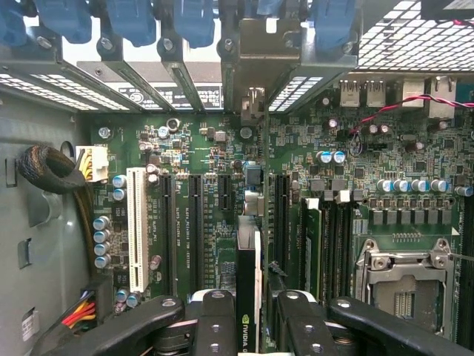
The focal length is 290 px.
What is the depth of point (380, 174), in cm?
21.3
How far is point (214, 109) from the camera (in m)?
0.201
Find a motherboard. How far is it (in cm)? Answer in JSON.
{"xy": [359, 203], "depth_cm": 21.4}
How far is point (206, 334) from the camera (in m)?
0.082
